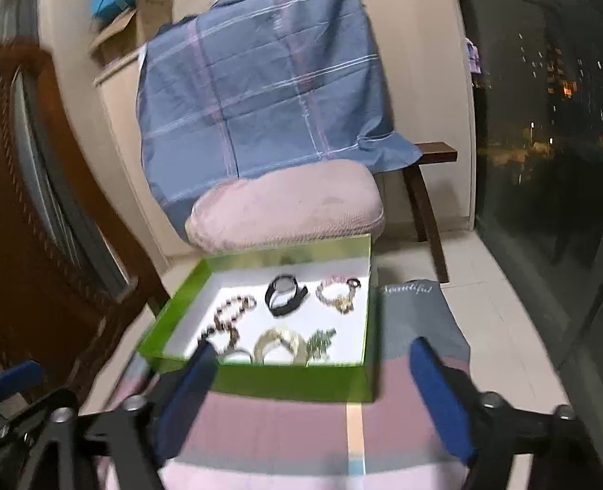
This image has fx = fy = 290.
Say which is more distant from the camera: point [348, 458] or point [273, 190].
point [273, 190]
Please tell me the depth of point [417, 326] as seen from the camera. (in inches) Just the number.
12.2
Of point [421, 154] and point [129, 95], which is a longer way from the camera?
point [129, 95]
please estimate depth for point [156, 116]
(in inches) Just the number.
37.4
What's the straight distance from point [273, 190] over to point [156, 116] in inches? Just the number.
28.3
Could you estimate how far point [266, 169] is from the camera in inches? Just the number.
38.6
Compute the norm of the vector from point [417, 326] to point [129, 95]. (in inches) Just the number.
54.0
